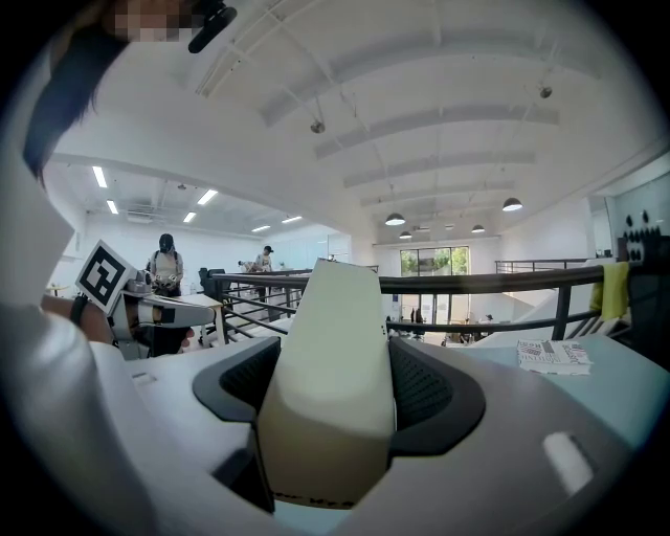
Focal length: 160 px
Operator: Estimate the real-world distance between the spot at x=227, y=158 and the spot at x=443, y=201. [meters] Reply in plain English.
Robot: Around 5.60 meters, point to point.
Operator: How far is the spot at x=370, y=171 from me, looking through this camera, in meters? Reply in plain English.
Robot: About 3.70 meters from the camera.
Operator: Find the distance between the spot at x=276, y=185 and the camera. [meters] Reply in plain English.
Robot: 2.44 meters or so.
